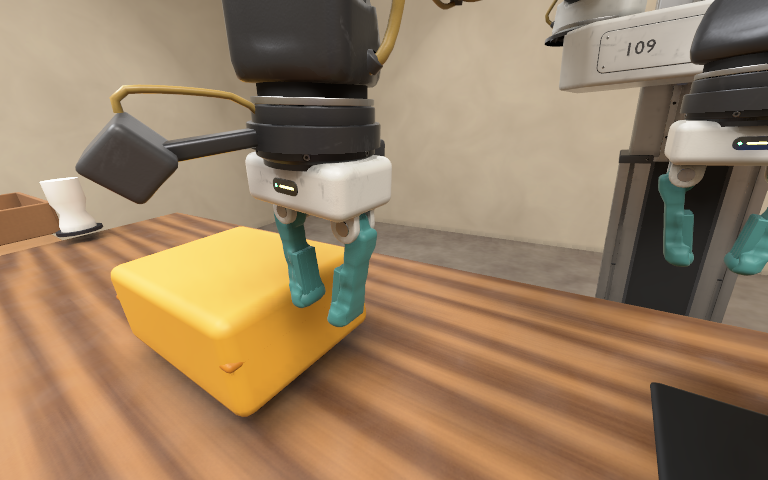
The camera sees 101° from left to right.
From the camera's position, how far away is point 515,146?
2.43 metres

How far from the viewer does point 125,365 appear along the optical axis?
345 millimetres

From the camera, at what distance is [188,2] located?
8.866 feet

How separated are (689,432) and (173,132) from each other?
339.8 cm

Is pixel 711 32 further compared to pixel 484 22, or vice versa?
pixel 484 22

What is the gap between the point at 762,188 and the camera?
22.19 inches

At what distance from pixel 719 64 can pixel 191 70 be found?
11.437ft

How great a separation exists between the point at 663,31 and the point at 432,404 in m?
0.51

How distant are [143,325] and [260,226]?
136.40 inches

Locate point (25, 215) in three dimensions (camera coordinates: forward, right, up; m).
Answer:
(0.787, -0.878, 0.060)

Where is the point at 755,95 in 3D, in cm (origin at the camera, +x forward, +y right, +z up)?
(18.0, 20.8, 8.1)

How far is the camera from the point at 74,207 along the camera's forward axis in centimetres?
77.4

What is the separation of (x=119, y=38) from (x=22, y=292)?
2771 mm

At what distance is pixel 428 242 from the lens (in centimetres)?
276.9

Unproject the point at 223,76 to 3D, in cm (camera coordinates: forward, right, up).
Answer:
(302.2, -151.1, 153.9)

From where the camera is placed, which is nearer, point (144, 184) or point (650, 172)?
point (144, 184)

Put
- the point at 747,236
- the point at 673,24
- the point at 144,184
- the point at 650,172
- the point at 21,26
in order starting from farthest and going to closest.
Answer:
1. the point at 21,26
2. the point at 650,172
3. the point at 673,24
4. the point at 747,236
5. the point at 144,184

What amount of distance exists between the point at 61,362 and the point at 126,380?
0.10m

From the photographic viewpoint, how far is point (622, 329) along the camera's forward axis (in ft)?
1.12

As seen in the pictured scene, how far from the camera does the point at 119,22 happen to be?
2.36 metres

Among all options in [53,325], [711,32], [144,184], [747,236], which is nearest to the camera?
[144,184]

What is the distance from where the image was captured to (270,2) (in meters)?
0.13

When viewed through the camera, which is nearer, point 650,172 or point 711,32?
point 711,32
